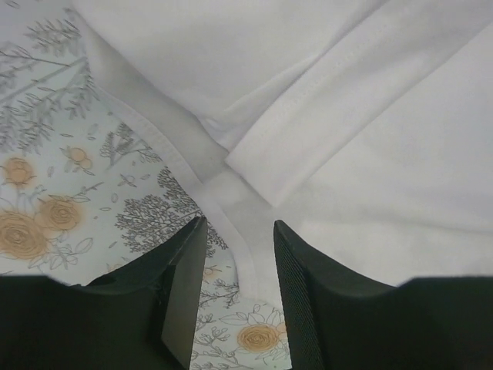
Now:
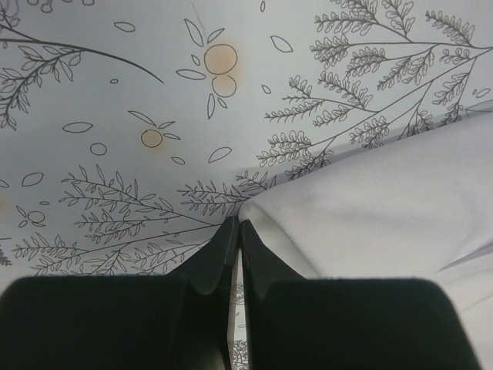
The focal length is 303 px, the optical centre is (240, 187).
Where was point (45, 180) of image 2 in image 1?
out of view
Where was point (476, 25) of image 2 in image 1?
out of view
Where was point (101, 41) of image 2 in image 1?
out of view
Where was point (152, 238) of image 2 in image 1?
[27, 88]
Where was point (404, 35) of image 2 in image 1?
out of view
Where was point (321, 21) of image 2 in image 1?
out of view
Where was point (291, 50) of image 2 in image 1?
out of view
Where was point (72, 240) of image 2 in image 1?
out of view
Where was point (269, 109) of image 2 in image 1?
out of view
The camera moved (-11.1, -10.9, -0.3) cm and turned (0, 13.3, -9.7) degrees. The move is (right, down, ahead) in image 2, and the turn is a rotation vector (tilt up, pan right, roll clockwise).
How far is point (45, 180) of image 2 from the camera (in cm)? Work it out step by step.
In image 1: out of view, so can't triangulate
Estimated depth ≈ 12.8 cm
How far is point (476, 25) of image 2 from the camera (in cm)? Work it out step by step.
In image 1: out of view, so can't triangulate
Estimated depth ≈ 12.3 cm
